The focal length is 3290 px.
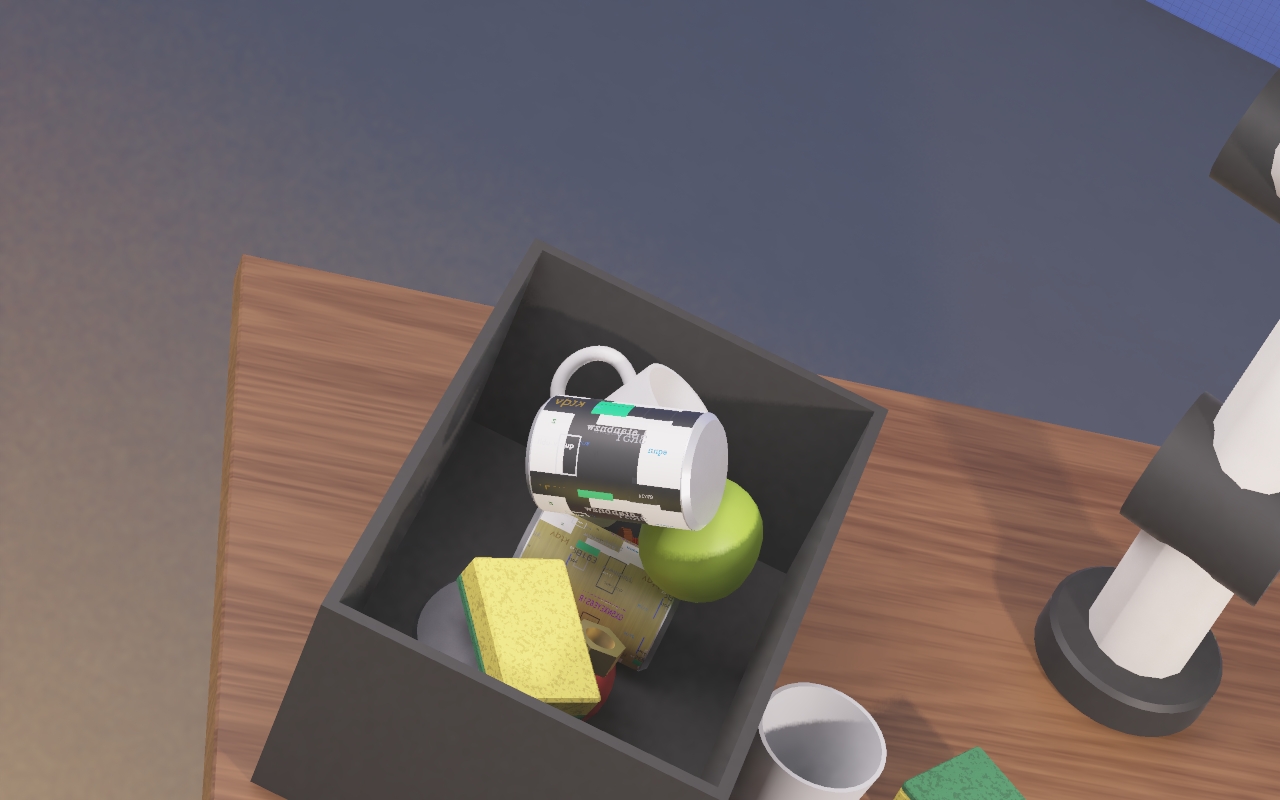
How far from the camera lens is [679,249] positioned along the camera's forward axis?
12.406ft

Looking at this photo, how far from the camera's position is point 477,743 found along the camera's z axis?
192.7 centimetres

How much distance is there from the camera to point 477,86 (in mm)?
3867

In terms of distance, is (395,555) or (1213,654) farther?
(1213,654)

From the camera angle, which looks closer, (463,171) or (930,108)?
(463,171)

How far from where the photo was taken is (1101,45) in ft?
14.278

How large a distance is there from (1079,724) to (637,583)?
357mm

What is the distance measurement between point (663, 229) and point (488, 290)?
269mm

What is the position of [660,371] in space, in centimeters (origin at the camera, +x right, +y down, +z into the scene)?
(1.4, -1.9, 217.2)

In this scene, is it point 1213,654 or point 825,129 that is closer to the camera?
point 1213,654

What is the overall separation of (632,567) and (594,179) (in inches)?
67.94

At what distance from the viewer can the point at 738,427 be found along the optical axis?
7.266ft

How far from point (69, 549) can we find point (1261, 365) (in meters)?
1.416

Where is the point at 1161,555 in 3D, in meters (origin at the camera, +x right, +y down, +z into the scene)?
(0.351, 0.105, 2.218)

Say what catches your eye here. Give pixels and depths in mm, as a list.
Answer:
- can (627,462): 2021 mm

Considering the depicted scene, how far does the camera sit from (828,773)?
6.869 feet

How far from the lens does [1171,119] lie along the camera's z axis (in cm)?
428.6

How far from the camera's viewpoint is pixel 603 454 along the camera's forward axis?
2027mm
